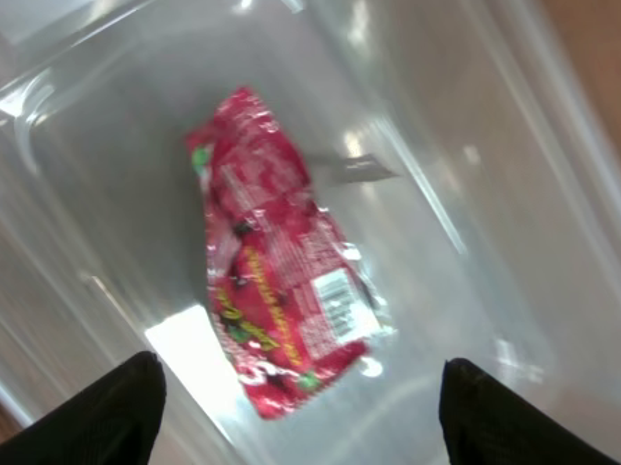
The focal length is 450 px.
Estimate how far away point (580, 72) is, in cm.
29.2
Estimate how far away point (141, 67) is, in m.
0.210
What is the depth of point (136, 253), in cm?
21.2
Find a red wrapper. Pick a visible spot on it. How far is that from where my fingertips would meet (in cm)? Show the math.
Where the fingertips would meet: at (299, 375), depth ≈ 9.5 cm
Red wrapper: at (295, 321), depth ≈ 19.6 cm
Forward = object depth − fingertip depth = 19.6 − 9.5 = 10.1 cm
Right of the fingertips ≈ -0.3 cm
Down from the fingertips ≈ 1.2 cm
Total distance = √(forward² + right² + down²) = √(10.1² + (-0.3)² + 1.2²) = 10.2 cm
